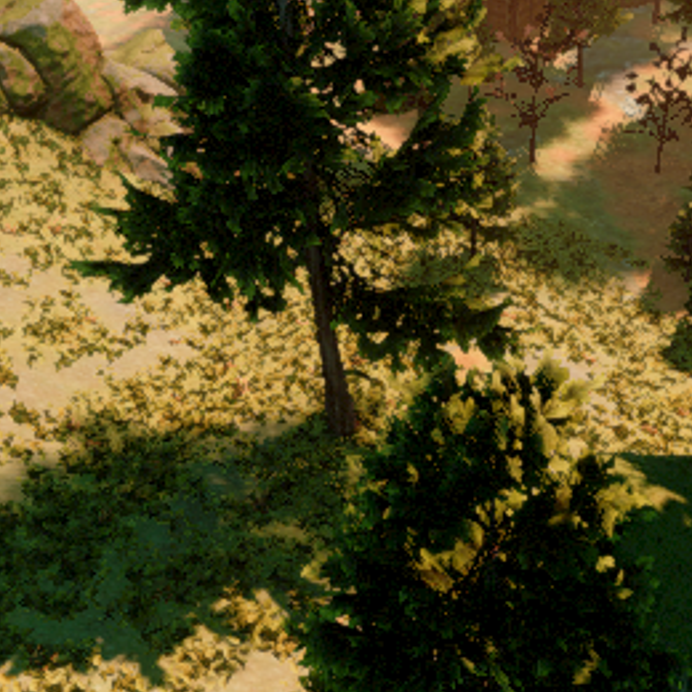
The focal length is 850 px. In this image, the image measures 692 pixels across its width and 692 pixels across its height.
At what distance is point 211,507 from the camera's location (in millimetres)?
19516

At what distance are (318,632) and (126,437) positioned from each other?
14.5 meters

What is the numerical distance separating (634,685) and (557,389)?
2.67m

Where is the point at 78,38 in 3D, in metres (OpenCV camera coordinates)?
(-10.38, -11.97, 31.04)

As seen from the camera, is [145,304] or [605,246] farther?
[605,246]

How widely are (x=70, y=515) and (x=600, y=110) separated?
129 ft

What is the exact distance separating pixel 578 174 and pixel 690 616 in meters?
34.6

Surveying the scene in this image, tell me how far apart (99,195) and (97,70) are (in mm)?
5887

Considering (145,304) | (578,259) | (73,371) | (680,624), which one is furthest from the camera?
(578,259)

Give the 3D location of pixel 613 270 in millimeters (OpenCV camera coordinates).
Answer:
(10662, -3287, 35367)

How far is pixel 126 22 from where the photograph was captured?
65.2m

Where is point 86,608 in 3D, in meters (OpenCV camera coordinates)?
(-4.83, 4.73, 15.95)

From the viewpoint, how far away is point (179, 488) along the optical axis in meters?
19.8

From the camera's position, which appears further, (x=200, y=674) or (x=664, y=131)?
(x=664, y=131)

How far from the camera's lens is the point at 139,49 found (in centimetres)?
4578

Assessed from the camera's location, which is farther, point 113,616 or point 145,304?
point 145,304

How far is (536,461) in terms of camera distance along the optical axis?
7735mm

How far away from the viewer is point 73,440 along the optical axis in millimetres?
22261

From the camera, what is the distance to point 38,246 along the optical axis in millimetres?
26885

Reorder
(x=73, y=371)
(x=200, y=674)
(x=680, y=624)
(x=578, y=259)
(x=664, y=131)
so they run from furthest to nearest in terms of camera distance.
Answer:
(x=664, y=131) → (x=578, y=259) → (x=73, y=371) → (x=200, y=674) → (x=680, y=624)

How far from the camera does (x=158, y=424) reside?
76.6 ft

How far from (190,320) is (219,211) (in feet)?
45.5

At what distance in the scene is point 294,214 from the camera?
15.6 metres
